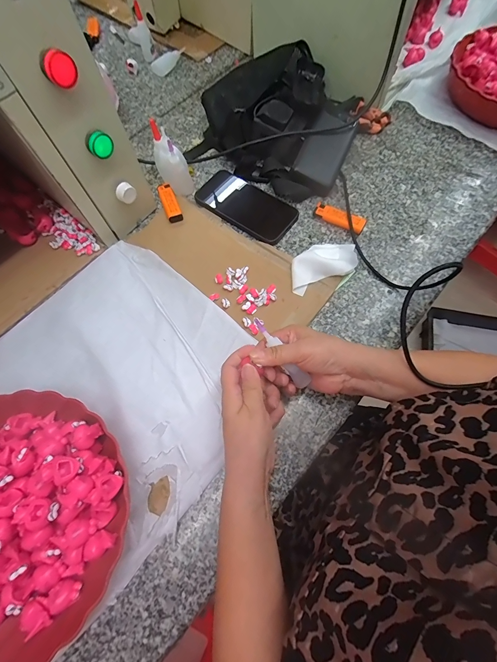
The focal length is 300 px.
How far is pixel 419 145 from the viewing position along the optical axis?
1.770ft

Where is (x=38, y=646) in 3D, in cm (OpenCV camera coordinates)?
(-18.5, 27.8, 26.5)

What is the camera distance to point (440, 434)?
0.23 meters

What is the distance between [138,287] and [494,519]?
0.42 m

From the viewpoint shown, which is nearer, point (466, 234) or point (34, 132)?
point (34, 132)

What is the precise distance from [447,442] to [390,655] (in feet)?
0.43

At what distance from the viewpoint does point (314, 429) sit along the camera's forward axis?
0.36 metres

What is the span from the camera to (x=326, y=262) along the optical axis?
1.396ft

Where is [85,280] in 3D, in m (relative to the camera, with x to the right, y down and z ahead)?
(-0.235, -0.073, 0.434)

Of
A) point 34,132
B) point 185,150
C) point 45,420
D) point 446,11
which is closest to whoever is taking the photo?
point 34,132

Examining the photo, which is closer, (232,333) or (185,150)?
(232,333)

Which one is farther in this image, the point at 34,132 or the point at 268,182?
the point at 268,182

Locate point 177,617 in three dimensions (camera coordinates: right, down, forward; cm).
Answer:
(-7.0, 28.6, 29.9)

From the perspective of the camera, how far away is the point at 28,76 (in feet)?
0.92

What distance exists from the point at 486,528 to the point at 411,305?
302 mm

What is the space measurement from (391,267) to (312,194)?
17.5 centimetres

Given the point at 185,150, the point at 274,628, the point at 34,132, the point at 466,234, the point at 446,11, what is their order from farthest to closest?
the point at 446,11 → the point at 185,150 → the point at 466,234 → the point at 34,132 → the point at 274,628

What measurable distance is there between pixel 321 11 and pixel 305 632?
0.80 metres

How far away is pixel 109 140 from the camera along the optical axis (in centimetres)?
36.1

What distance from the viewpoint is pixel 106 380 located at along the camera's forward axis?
37.6 cm

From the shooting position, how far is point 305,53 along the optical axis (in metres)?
0.54

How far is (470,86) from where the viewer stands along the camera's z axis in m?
0.51

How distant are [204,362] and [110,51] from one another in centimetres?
79.4
